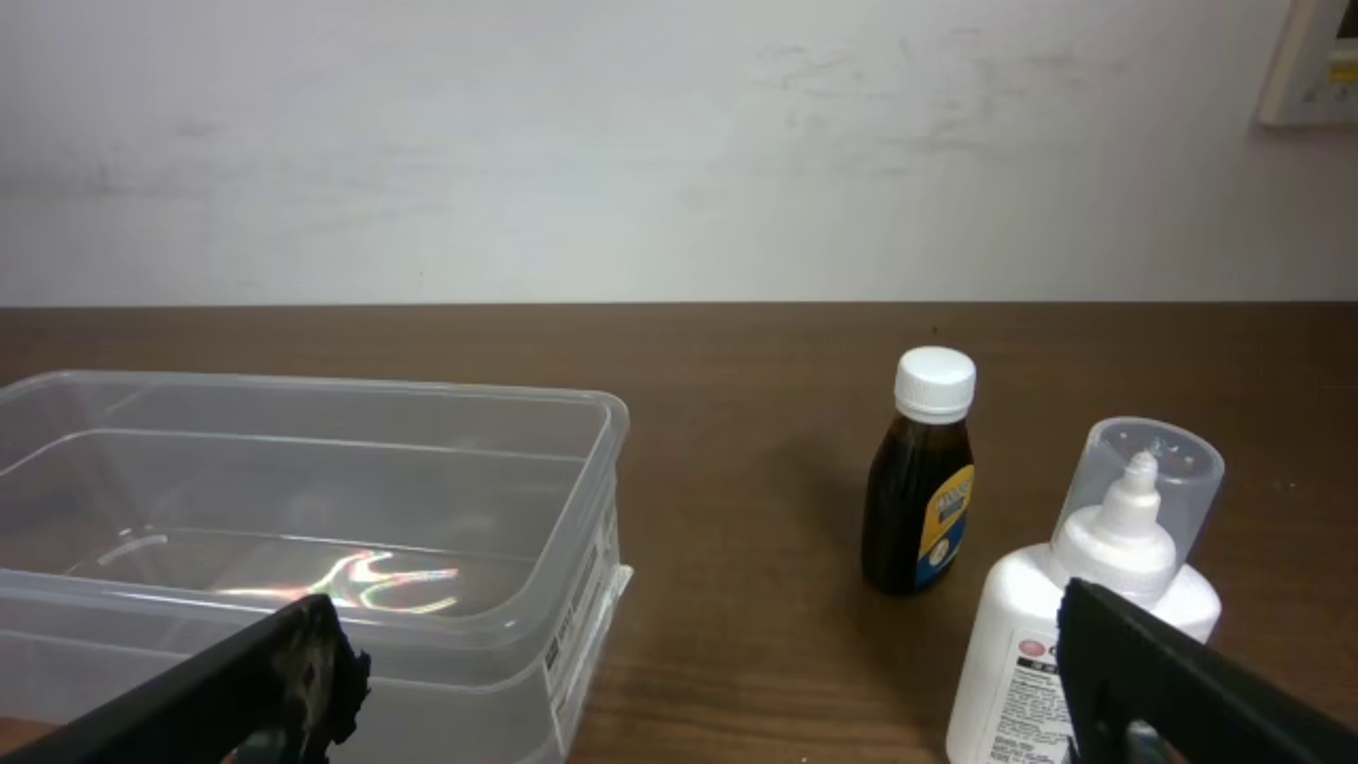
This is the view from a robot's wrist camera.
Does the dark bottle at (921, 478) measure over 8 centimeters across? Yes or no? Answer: No.
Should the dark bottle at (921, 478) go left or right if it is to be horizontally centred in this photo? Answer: Left.
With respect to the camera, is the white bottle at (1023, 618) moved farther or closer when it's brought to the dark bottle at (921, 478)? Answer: Farther.
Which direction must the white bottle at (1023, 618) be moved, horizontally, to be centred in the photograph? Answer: Left.
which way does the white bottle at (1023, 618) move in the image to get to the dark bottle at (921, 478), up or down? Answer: Up.
